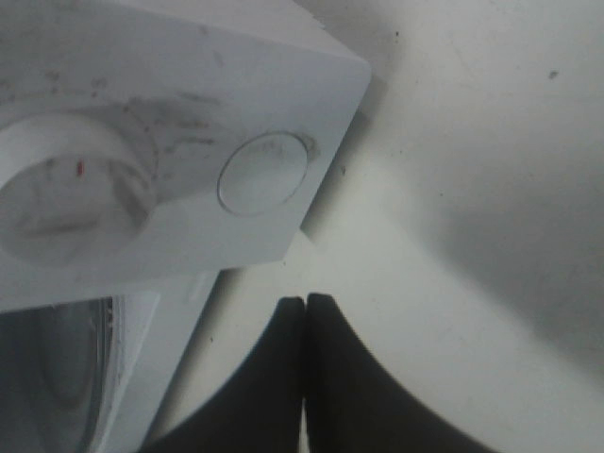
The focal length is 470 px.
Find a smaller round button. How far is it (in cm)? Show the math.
Pixel: (262, 172)
Endpoints: (219, 198), (305, 149)
Size in the image = √((305 - 219)² + (198 - 149)²) = 99 px
Actual size ≈ 3.4 cm
Distance from the camera = focal length × actual size / size in the image = 470 × 3.4 / 99 = 16.1 cm
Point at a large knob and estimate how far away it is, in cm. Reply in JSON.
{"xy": [57, 198], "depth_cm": 10.5}
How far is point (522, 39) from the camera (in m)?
0.138
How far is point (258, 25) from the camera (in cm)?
13.3
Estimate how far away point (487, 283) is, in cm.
14.9
